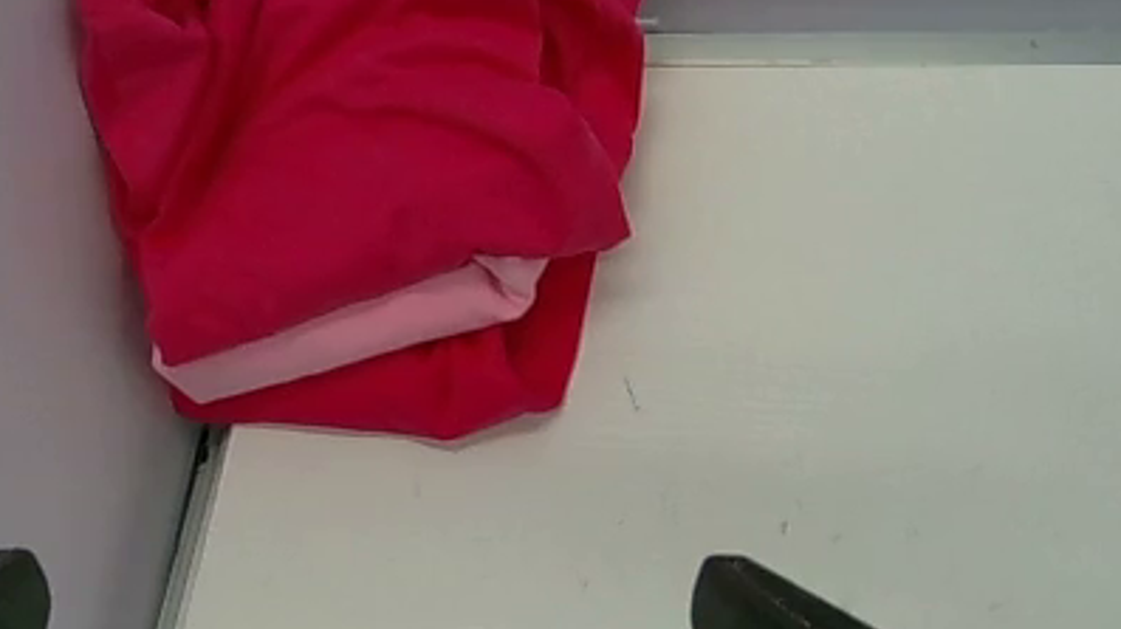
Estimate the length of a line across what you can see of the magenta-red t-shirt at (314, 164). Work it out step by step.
Physical span ≈ 21.7 cm
Edges: (100, 149), (621, 186)
Span in the image = √((621 - 100)² + (186 - 149)²) = 522 px
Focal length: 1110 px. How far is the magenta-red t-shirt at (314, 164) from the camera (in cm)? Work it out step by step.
Depth = focal length · physical span / span in the image = 1110 · 21.7 / 522 = 46.1 cm
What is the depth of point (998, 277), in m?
0.489
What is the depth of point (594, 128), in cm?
51.5
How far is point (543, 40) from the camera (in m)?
0.492
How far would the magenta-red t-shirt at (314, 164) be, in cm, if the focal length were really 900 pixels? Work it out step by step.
Depth = focal length · physical span / span in the image = 900 · 21.7 / 522 = 37.4 cm
